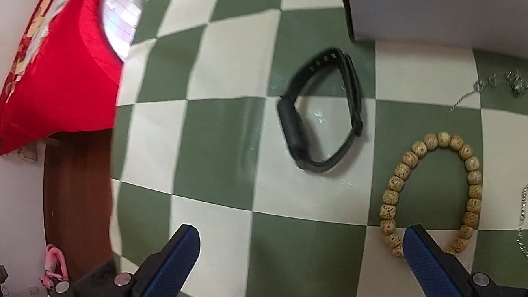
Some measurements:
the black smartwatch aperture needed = 4.9 centimeters
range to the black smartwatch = 15.3 centimeters
